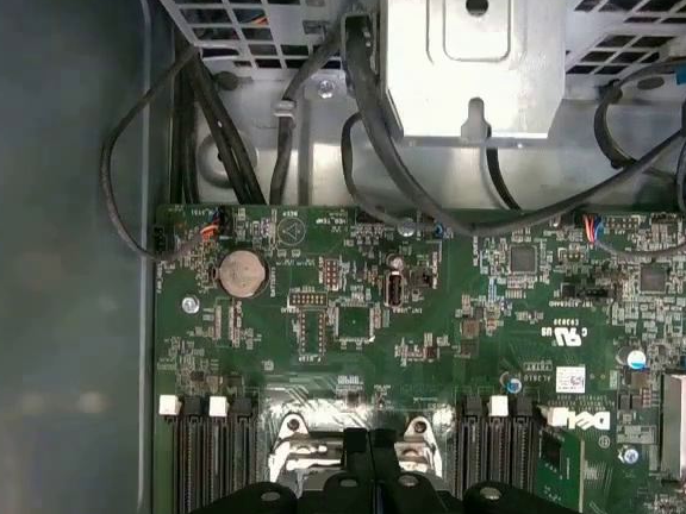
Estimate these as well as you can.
| camera depth of the spot at pixel 313,328 | 8 in |
| depth at the spot at pixel 192,450 | 8 in |
| distance camera to the spot at pixel 200,356 | 8 in |
| distance from camera to the spot at pixel 145,302 | 8 in |
| the spot at pixel 231,54 range from camera | 8 in |
